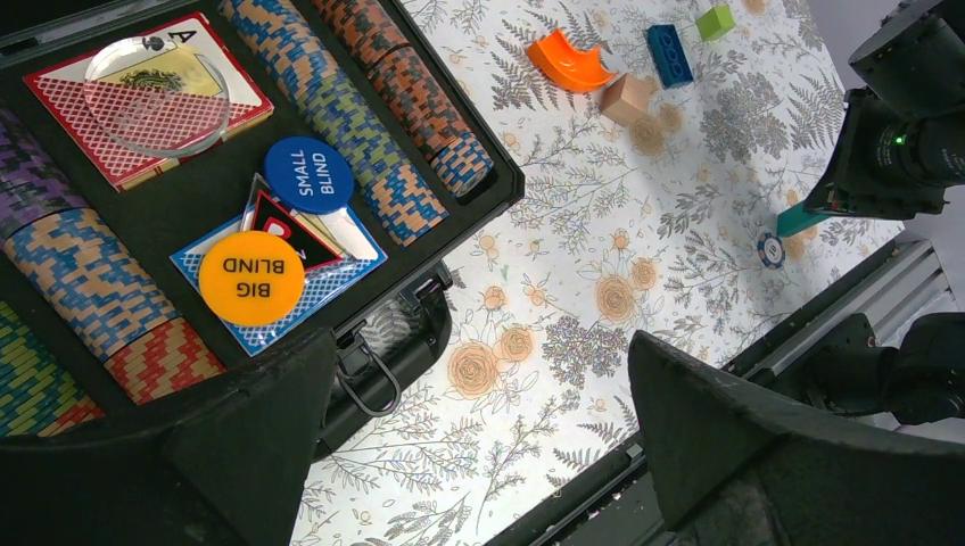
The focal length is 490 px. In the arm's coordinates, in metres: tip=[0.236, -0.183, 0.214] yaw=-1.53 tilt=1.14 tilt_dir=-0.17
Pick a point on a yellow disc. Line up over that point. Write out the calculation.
Yellow disc: pixel (253, 270)
Where the gripper would land: (367, 364)
Gap right in the image ≈ -0.069 m
Gap up in the image ≈ 0.043 m
Image right, in the arm's axes = (cos(yaw), sin(yaw)) = (cos(-1.53), sin(-1.53)) = (0.041, -0.999)
Image up, in the arm's axes = (-sin(yaw), cos(yaw)) = (0.999, 0.041)
Move = gap right × image right + gap up × image up = -0.069 × (0.041, -0.999) + 0.043 × (0.999, 0.041) = (0.040, 0.071) m
Goal = tip + move = (0.236, -0.183) + (0.040, 0.071) = (0.276, -0.112) m
Distance to move = √(0.040² + 0.071²) = 0.081 m
Lined up before the move (within 0.02 m)? 0.081 ≥ 0.02, so no
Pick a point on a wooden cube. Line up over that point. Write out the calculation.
Wooden cube: pixel (625, 105)
Where the gripper would land: (367, 364)
Gap right in the image ≈ 0.216 m
Gap up in the image ≈ 0.234 m
Image right, in the arm's axes = (cos(yaw), sin(yaw)) = (cos(-1.53), sin(-1.53)) = (0.041, -0.999)
Image up, in the arm's axes = (-sin(yaw), cos(yaw)) = (0.999, 0.041)
Move = gap right × image right + gap up × image up = 0.216 × (0.041, -0.999) + 0.234 × (0.999, 0.041) = (0.243, -0.206) m
Goal = tip + move = (0.236, -0.183) + (0.243, -0.206) = (0.479, -0.389) m
Distance to move = √(0.243² + (-0.206)²) = 0.319 m
Lined up before the move (within 0.02 m)? 0.319 ≥ 0.02, so no
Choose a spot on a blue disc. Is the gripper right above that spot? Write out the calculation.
Blue disc: pixel (310, 176)
Where the gripper would land: (367, 364)
Gap right in the image ≈ -0.046 m
Gap up in the image ≈ 0.100 m
Image right, in the arm's axes = (cos(yaw), sin(yaw)) = (cos(-1.53), sin(-1.53)) = (0.041, -0.999)
Image up, in the arm's axes = (-sin(yaw), cos(yaw)) = (0.999, 0.041)
Move = gap right × image right + gap up × image up = -0.046 × (0.041, -0.999) + 0.100 × (0.999, 0.041) = (0.098, 0.050) m
Goal = tip + move = (0.236, -0.183) + (0.098, 0.050) = (0.334, -0.133) m
Distance to move = √(0.098² + 0.050²) = 0.110 m
Lined up (within 0.02 m)? 0.110 ≥ 0.02, so no
